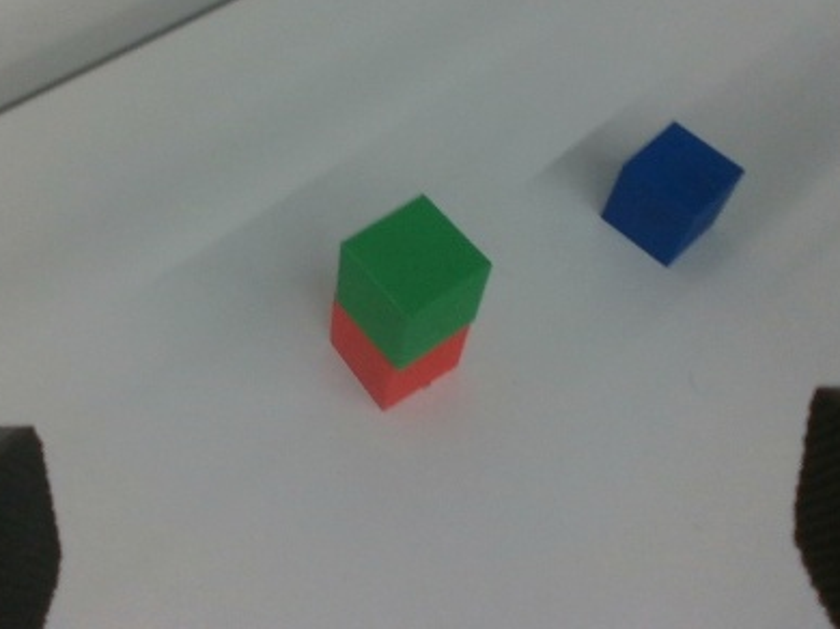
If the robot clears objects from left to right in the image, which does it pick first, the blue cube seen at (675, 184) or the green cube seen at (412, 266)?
The green cube
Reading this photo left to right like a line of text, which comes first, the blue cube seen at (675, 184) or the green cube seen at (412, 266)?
The green cube
